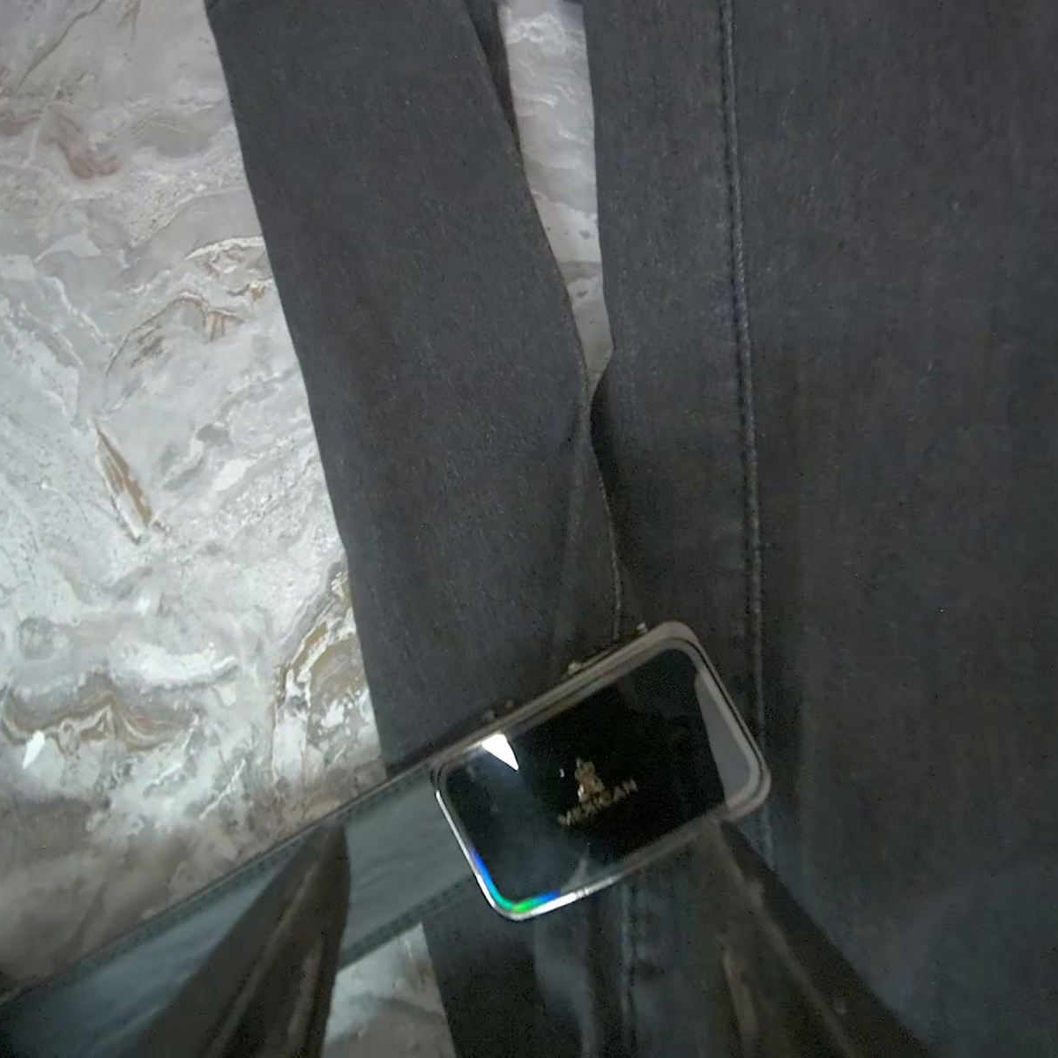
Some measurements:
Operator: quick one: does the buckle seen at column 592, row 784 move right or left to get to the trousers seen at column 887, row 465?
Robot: Right.
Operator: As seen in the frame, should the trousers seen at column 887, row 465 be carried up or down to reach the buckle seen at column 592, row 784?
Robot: Down.
